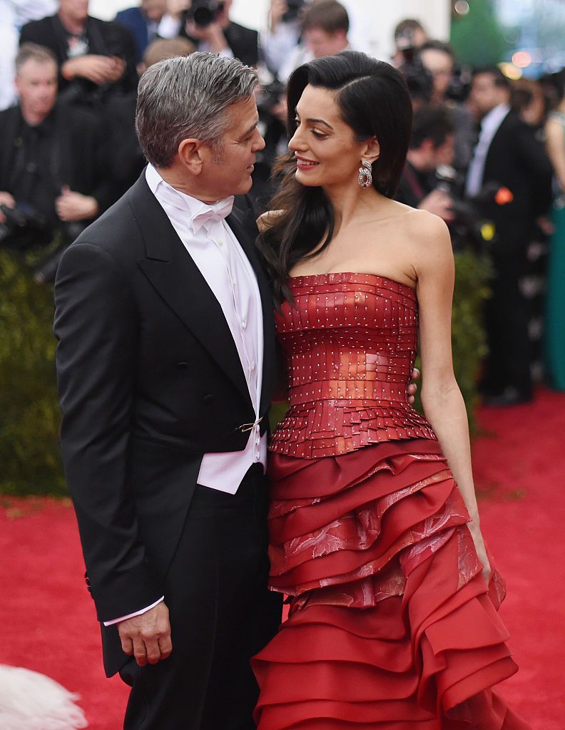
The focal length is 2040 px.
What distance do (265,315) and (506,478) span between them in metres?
6.39

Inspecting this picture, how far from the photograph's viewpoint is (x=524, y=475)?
10836mm

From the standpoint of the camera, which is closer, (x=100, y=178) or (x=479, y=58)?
(x=100, y=178)

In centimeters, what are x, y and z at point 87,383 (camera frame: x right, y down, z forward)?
(-37, 4, 387)

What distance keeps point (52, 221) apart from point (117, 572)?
6067mm

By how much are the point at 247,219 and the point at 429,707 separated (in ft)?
4.27

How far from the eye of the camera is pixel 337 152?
4738 mm

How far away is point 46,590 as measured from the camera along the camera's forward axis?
8.06 meters

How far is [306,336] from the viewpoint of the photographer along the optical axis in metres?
4.78

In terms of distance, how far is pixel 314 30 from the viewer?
1070 cm

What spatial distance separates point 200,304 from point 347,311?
2.11 ft

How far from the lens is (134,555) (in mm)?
3982

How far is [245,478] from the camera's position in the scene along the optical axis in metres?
4.46

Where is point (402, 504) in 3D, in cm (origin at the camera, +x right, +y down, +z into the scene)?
(26, 30, 443)

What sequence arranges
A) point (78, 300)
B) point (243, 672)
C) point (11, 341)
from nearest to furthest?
point (78, 300)
point (243, 672)
point (11, 341)

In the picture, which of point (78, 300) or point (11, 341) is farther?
point (11, 341)

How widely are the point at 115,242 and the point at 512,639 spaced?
360cm

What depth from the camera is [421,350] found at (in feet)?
15.9

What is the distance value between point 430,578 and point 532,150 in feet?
29.9

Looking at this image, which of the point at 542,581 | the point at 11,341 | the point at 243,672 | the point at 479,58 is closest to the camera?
the point at 243,672

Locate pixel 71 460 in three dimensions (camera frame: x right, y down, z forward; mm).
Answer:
(-409, 185, 3955)

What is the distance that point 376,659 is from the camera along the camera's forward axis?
14.4ft

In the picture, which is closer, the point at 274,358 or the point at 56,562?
the point at 274,358
